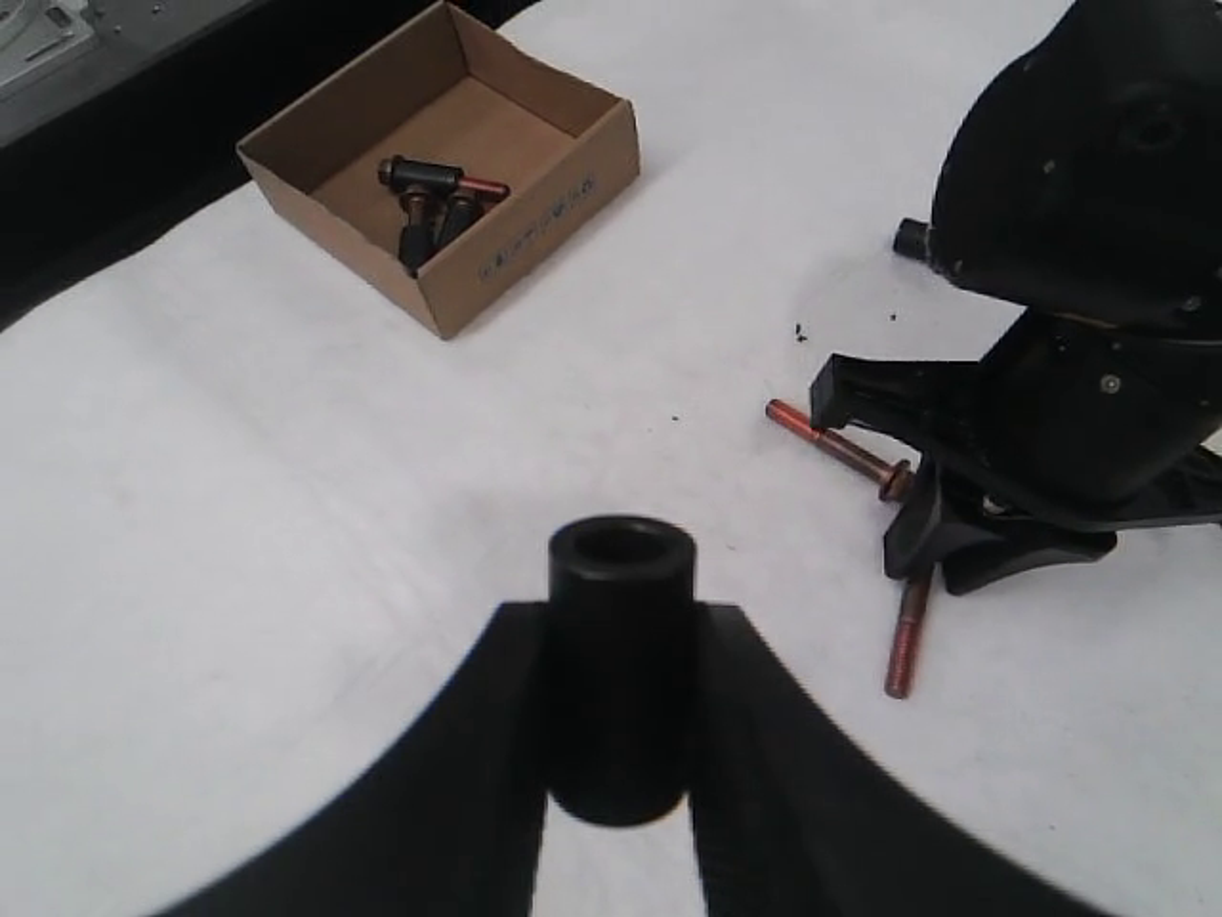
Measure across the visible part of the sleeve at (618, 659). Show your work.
True size ≈ 3.6 cm
Edge pixels: (618, 516), (618, 826)
Apparent size = 826 - 516 = 310 px
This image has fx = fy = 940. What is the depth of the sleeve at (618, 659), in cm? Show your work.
Depth = focal length * true size / apparent size = 940 * 3.6 / 310 = 10.9 cm
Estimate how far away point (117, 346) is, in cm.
49.7
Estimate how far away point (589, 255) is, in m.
0.500
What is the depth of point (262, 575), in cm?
41.8
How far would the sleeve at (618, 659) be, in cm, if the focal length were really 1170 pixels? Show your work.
Depth = focal length * true size / apparent size = 1170 * 3.6 / 310 = 13.6 cm
